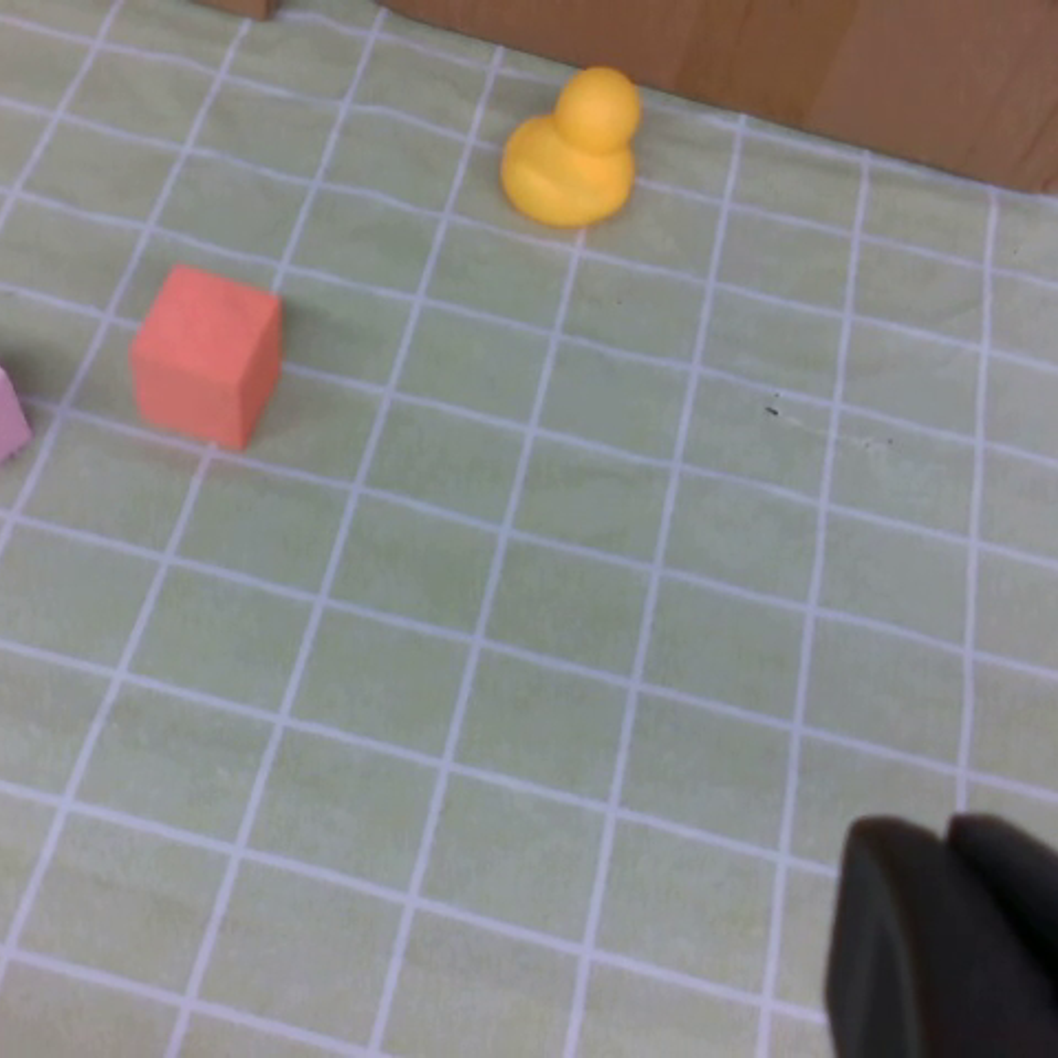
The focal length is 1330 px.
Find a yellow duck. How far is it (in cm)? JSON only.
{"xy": [569, 164], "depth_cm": 46.1}
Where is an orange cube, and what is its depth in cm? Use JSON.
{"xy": [206, 351], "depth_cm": 39.4}
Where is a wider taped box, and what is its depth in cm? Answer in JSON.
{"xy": [986, 89], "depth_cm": 47.0}
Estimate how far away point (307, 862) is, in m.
0.36
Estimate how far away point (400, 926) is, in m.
0.35
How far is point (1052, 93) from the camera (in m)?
0.46
